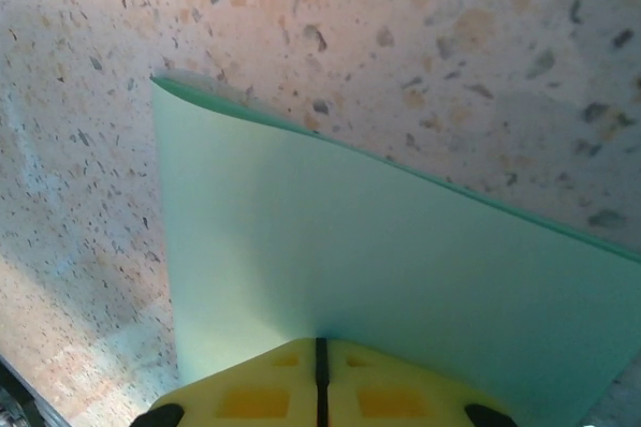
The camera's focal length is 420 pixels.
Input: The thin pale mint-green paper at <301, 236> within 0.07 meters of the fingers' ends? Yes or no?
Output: Yes
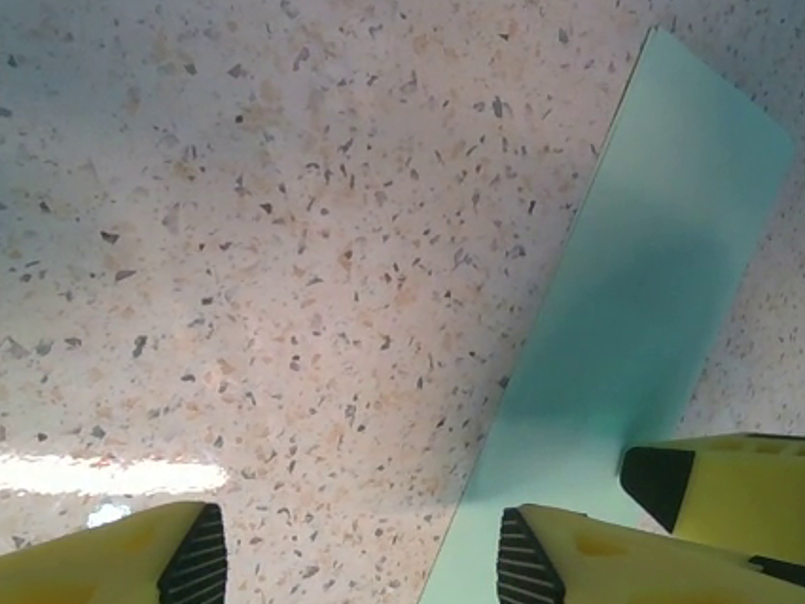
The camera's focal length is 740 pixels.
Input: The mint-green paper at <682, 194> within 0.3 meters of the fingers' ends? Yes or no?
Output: Yes
